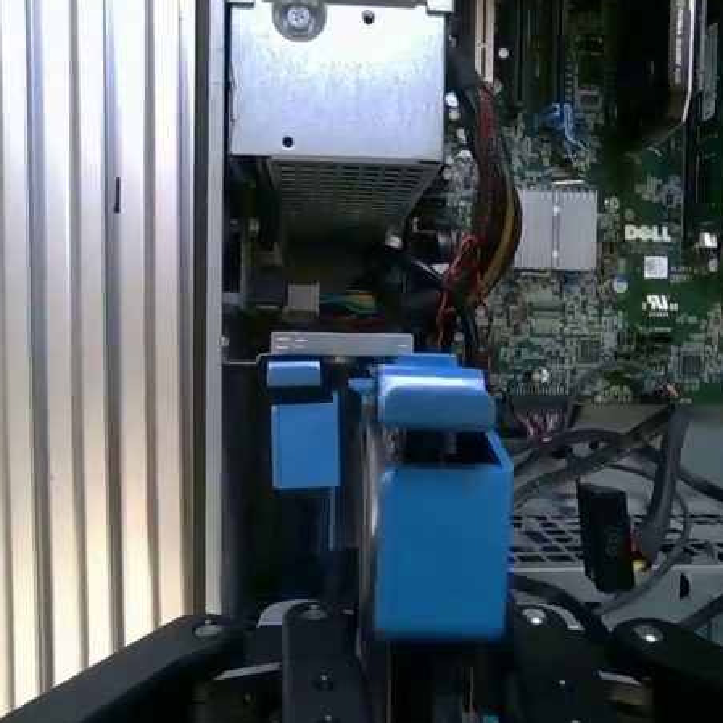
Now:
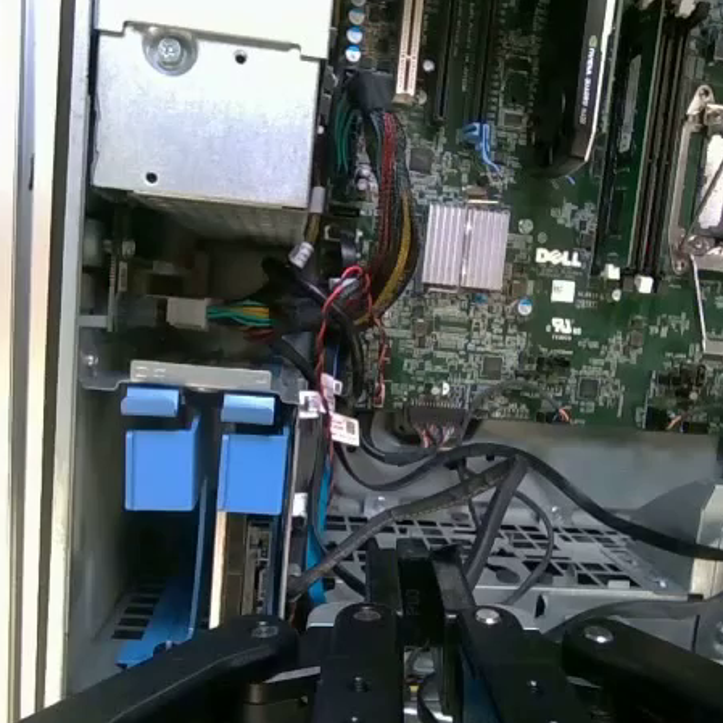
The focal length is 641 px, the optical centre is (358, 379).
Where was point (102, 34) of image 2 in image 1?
[234, 6]
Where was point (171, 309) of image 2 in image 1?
[290, 294]
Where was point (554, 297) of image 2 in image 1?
[647, 273]
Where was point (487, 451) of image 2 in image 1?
[591, 438]
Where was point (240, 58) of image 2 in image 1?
[368, 19]
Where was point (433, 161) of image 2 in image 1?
[514, 147]
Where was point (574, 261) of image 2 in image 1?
[664, 236]
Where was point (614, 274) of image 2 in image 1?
[711, 243]
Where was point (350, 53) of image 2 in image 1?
hidden
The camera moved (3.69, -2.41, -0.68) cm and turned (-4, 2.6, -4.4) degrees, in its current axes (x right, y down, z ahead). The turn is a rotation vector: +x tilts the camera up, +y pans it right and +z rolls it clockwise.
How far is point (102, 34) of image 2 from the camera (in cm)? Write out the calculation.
Match in image 1: (234, 6)
Lens distortion: small
Without the rotation = (234, 6) rotated by (4, -2.6, 4.4) degrees = (230, -71)
Disparity in x = 230 - 102 = 128 px
Pixels from centre = 230 - 358 = -128 px
Depth = (focal length * move right - pixels from centre * move ahead) / disparity = (641 * 3.69 - (-128) * (-0.68)) / 128 = (2365.29 - 87.04) / 128 = 2278.25 / 128 = 17.8 cm
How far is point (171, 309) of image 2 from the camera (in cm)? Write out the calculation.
Match in image 1: (290, 294)
Lens distortion: small
Without the rotation = (290, 294) rotated by (4, -2.6, 4.4) degrees = (268, 241)
Disparity in x = 268 - 171 = 97 px
Pixels from centre = 268 - 358 = -90 px
Depth = (focal length * move right - pixels from centre * move ahead) / disparity = (641 * 3.69 - (-90) * (-0.68)) / 97 = (2365.29 - 61.2) / 97 = 2304.09 / 97 = 23.8 cm
